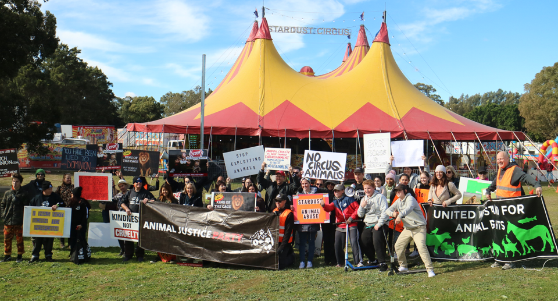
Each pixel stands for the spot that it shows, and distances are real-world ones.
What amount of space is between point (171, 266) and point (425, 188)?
482cm

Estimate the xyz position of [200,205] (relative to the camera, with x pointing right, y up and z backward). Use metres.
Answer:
(-1.47, -1.04, -7.66)

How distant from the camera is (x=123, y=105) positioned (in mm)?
65625

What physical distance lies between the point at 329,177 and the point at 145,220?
171 inches

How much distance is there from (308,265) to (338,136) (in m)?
12.0

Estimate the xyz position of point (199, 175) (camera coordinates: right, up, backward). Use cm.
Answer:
(-195, -62, -1005)

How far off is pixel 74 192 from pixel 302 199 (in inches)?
164

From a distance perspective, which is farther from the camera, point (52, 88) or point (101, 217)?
point (52, 88)

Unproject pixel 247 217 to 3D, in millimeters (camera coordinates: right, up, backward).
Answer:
(-535, -1129, -6895)

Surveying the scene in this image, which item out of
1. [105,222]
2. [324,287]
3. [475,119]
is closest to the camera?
[324,287]

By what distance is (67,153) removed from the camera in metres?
10.3

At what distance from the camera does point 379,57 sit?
2195 cm

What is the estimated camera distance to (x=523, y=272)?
20.2ft

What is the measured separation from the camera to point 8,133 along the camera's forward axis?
1285 centimetres

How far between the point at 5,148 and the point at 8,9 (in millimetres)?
4155

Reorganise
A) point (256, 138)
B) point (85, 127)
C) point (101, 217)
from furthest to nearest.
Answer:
point (85, 127) → point (256, 138) → point (101, 217)

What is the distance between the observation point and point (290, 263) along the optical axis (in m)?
7.09

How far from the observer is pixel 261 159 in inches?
419

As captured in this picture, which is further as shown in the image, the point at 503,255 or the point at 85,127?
the point at 85,127

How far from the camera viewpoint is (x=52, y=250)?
8.23 meters

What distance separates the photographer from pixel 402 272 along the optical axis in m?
6.44

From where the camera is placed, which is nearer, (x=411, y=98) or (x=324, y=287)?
(x=324, y=287)

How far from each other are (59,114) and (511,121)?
68.5 m
